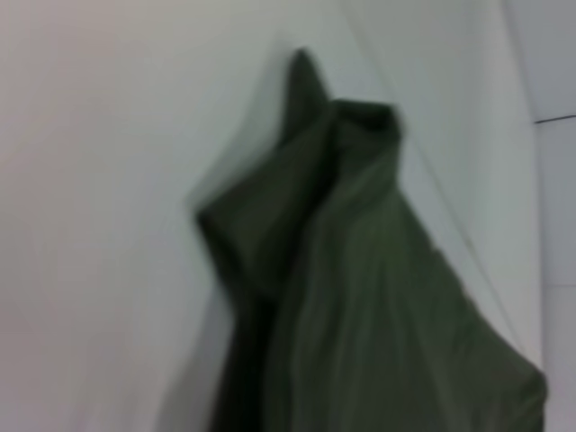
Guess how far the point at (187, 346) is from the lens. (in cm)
20.4 cm
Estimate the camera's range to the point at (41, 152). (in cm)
16.1 cm
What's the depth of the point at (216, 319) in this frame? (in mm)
221 mm
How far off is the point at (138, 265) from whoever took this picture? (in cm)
18.8 cm
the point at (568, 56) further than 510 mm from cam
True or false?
true
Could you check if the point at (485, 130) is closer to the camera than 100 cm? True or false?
true
